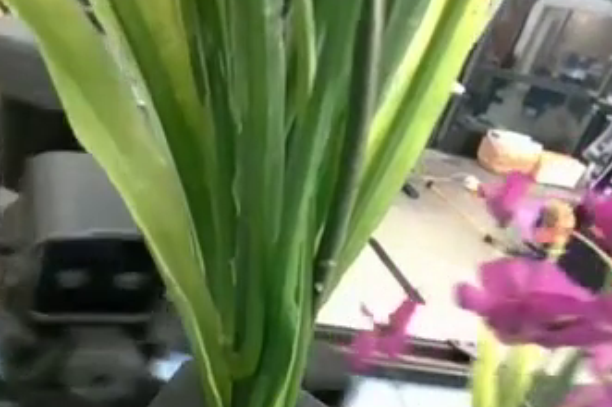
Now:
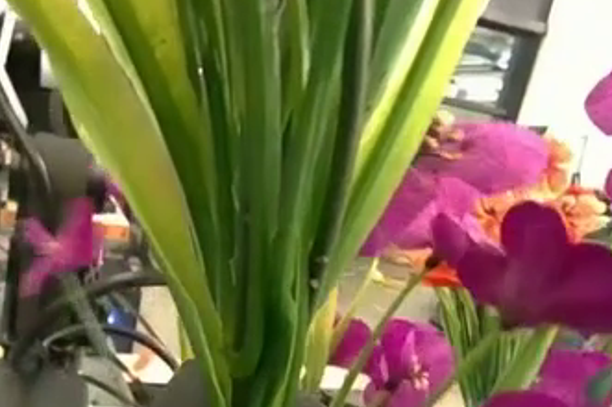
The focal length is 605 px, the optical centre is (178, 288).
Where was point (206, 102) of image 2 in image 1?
moved
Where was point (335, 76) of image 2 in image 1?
moved
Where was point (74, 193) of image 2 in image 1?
hidden
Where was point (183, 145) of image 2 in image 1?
moved
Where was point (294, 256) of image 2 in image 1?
moved
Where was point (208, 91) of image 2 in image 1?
moved
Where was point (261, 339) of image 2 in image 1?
moved
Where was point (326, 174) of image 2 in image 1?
moved
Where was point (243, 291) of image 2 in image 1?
moved
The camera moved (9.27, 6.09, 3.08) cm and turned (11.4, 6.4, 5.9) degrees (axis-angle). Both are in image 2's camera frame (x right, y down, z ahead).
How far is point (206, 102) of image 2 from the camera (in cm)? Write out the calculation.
In image 1: it moved, so can't triangulate
Estimated depth ≈ 7.2 cm
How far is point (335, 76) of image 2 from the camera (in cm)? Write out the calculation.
In image 1: it moved, so can't triangulate
Estimated depth ≈ 7.0 cm
